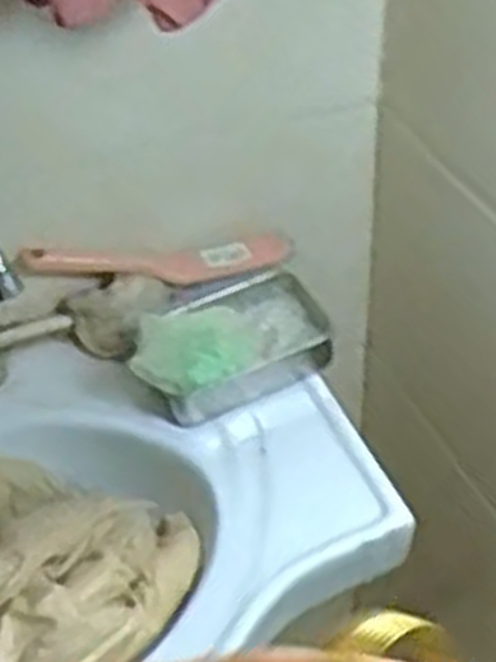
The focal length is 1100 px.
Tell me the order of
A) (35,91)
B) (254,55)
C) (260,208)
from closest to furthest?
1. (35,91)
2. (254,55)
3. (260,208)

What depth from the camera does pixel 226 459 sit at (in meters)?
0.87

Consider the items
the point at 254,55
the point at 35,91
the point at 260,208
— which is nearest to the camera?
the point at 35,91

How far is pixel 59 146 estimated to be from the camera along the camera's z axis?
0.90 meters

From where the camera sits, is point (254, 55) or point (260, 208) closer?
point (254, 55)

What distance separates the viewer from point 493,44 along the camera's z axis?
84.4 cm

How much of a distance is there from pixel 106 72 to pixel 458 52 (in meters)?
0.29

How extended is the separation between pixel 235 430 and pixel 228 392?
31mm

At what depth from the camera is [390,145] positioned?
1004mm

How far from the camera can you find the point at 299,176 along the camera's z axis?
102.9cm

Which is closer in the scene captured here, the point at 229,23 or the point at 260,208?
the point at 229,23

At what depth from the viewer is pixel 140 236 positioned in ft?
3.31

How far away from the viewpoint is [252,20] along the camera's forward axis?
0.90m

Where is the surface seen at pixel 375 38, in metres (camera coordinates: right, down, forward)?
(0.112, -0.257, 0.942)

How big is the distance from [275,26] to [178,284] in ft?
0.79

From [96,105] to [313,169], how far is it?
23.3 cm

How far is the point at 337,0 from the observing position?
2.971 ft

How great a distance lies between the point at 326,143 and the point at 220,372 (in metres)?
0.26

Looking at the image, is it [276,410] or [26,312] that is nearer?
[276,410]

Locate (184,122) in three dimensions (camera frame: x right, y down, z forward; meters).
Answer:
(-0.056, -0.182, 0.950)

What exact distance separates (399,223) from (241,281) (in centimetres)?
18.2

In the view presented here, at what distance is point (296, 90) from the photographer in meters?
0.97

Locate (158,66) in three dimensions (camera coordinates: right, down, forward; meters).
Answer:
(-0.074, -0.217, 0.893)
